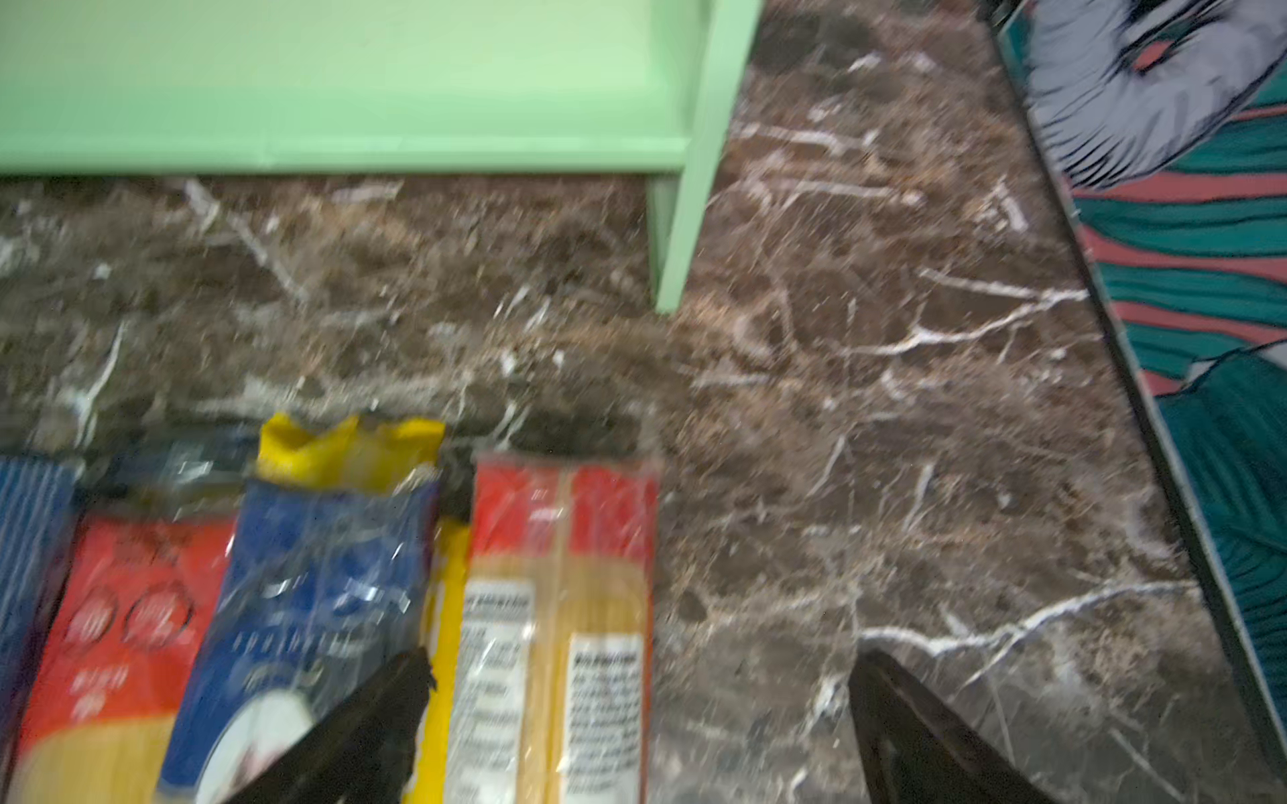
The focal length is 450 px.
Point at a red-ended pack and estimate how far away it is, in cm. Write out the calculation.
Pixel: (557, 557)
Edge pixels: (461, 627), (651, 635)
Size in pixels = sqrt((651 - 461)^2 + (635 - 627)^2) = 190 px
Physical size: about 7.9 cm
Depth = focal length * physical size / size in pixels = 450 * 7.9 / 190 = 18.7 cm
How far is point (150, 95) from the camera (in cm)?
16.4
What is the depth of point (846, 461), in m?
0.268
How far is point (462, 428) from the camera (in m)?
0.264
